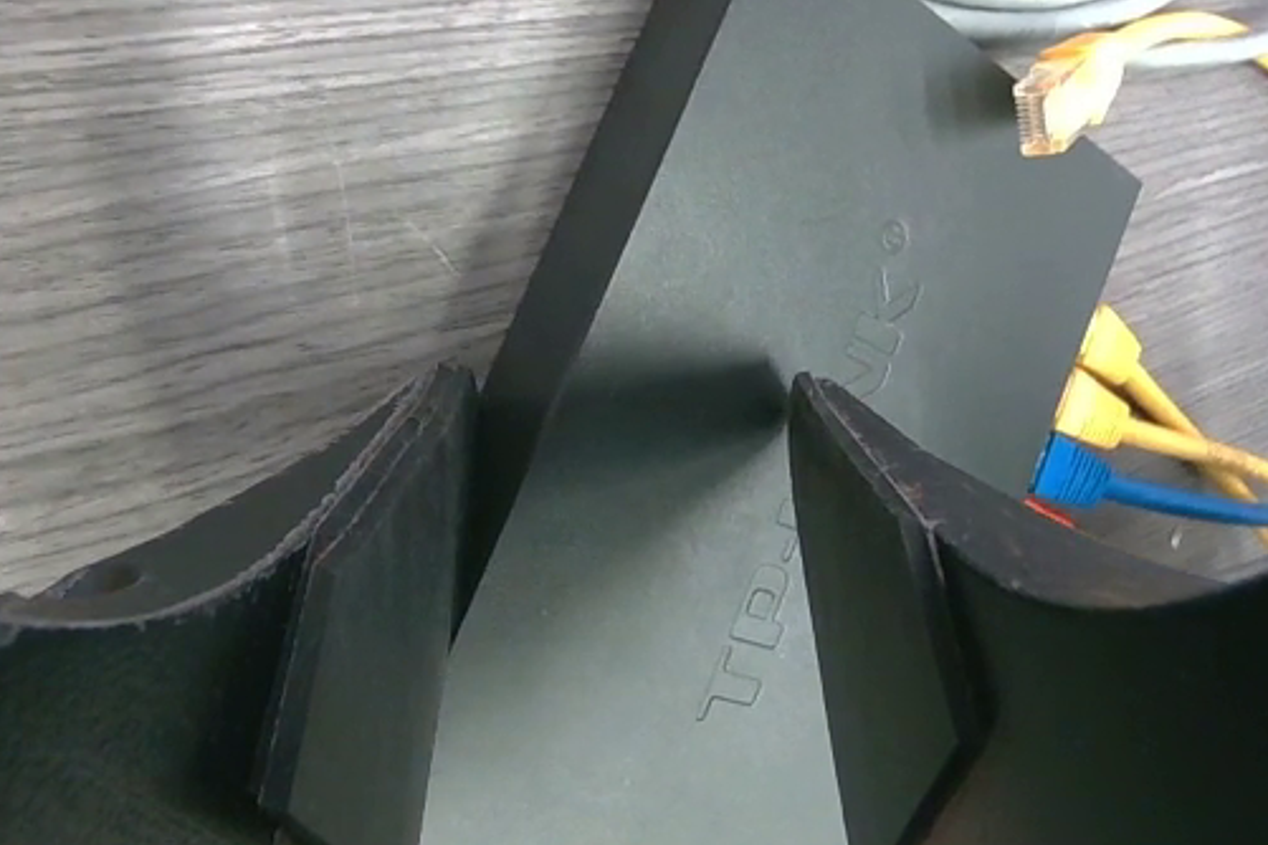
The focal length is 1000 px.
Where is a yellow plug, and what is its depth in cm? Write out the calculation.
Position in the image: (1064, 99)
Opposite edges: (1033, 63), (1101, 120)
Size in pixels = √((1101 − 1033)² + (120 − 63)²) = 89 px
Real size ≈ 1.5 cm
Distance from the camera = focal length × real size / size in pixels = 1000 × 1.5 / 89 = 16.9 cm
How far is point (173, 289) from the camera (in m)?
0.132
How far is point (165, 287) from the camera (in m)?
0.132
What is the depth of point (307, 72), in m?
0.137
